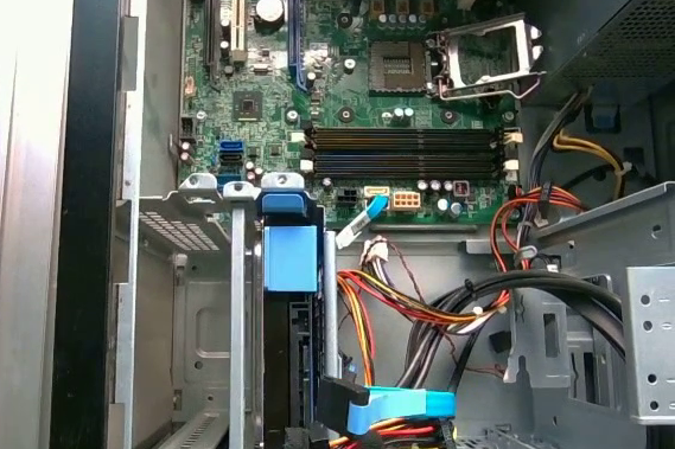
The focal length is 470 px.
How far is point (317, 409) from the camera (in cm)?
17.5
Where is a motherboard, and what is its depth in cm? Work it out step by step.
Location: (312, 75)
Edges: (183, 103), (515, 103)
Size in pixels = 515 - 183 = 332 px
Real size ≈ 24.2 cm
Depth = focal length * real size / size in pixels = 470 * 24.2 / 332 = 34.3 cm
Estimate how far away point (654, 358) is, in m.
0.178
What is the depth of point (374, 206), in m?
0.285
